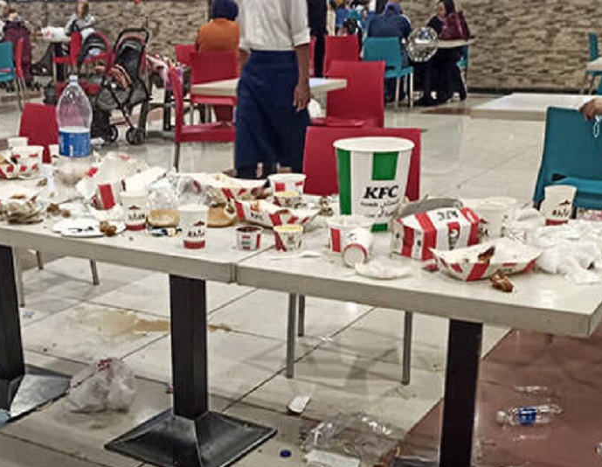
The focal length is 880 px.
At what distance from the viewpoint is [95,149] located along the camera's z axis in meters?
8.21

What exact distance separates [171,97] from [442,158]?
2.90 meters

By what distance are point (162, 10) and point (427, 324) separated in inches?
472

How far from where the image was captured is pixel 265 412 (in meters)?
2.94

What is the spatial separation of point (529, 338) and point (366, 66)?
2405 millimetres

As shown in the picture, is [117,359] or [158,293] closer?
[117,359]

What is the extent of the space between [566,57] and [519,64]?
67cm

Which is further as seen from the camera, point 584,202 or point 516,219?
point 584,202

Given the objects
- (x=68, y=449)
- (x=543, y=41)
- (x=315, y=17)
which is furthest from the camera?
(x=543, y=41)

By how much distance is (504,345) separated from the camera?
11.6 feet

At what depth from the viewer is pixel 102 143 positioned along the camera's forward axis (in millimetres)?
8416

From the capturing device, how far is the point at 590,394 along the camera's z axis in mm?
3097

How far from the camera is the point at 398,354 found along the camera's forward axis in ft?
11.3

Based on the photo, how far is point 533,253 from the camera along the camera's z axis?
6.31 ft

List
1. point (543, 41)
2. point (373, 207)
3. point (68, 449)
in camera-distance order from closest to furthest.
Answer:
1. point (373, 207)
2. point (68, 449)
3. point (543, 41)

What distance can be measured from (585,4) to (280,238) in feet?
34.6

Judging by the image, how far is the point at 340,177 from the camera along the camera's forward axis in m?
2.20

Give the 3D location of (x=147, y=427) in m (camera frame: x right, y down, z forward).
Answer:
(-0.49, 0.62, 2.77)

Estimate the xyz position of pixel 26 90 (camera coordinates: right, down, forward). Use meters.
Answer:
(-4.24, -2.20, 13.63)

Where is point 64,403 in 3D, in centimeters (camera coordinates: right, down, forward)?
(-82, 59, 299)

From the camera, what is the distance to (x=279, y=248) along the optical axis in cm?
211

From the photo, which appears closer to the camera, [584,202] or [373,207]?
[373,207]

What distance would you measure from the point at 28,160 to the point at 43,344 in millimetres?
937
